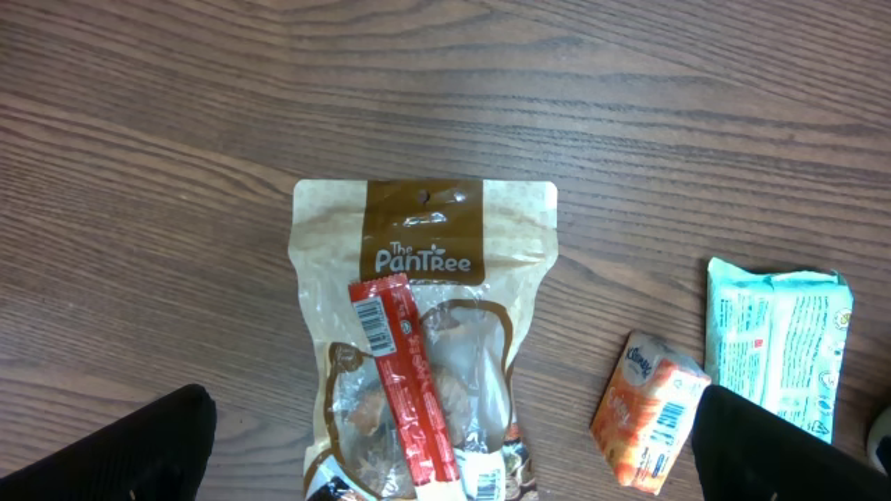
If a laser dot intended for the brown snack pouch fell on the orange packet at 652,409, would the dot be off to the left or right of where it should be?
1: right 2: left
1
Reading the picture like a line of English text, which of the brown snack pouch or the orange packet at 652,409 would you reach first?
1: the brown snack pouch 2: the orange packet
1
